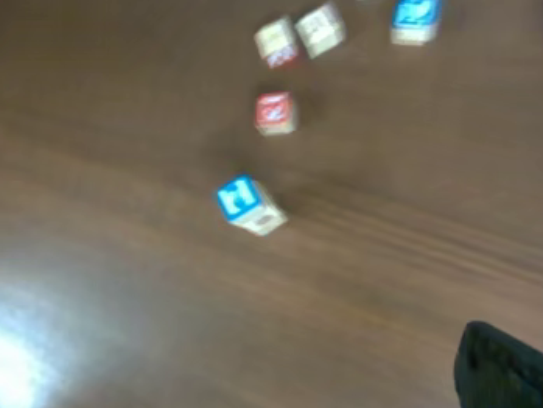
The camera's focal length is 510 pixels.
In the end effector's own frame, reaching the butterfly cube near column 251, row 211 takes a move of 28 millimeters to the right, 133 millimeters down and 280 millimeters forward.
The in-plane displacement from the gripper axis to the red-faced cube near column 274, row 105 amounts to 56 millimeters to the right and 83 millimeters down.
